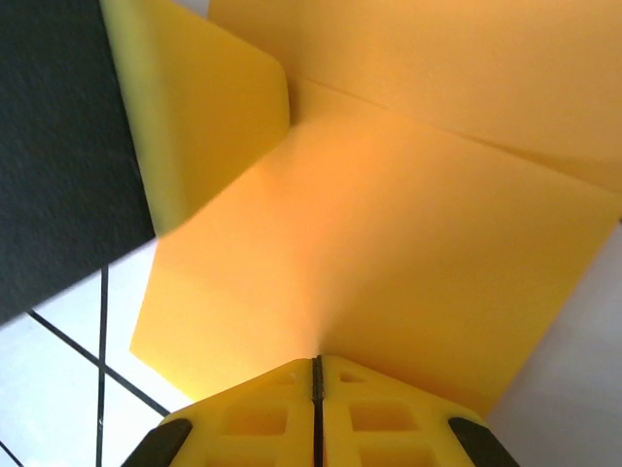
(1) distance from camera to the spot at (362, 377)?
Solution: 78 mm
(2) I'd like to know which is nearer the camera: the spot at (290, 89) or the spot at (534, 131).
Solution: The spot at (534, 131)
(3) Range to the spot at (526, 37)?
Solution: 62 mm
